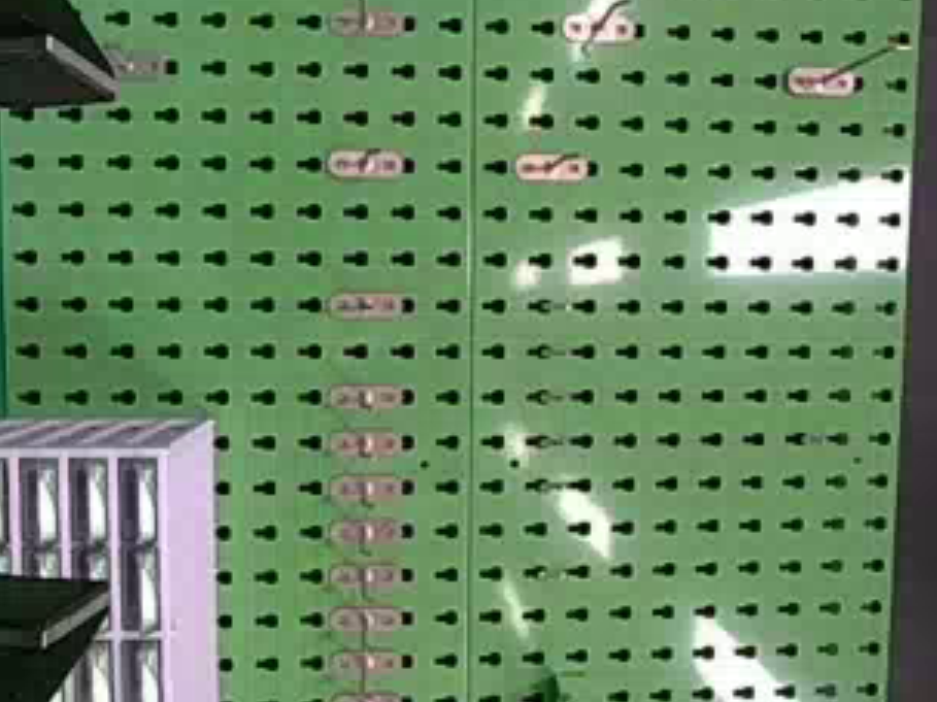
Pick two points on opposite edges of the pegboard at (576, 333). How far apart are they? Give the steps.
True size ~ 98.4 cm
Edge pixels: (10, 333), (901, 333)
Apparent size = 901 - 10 = 891 px
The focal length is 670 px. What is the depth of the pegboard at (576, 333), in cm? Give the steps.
Distance = focal length * true size / apparent size = 670 * 98.4 / 891 = 74.0 cm
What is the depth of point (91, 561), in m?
0.57
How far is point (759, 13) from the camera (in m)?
0.72
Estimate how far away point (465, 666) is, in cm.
75.2
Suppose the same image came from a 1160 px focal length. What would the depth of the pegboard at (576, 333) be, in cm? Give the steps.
Distance = focal length * true size / apparent size = 1160 * 98.4 / 891 = 128.1 cm
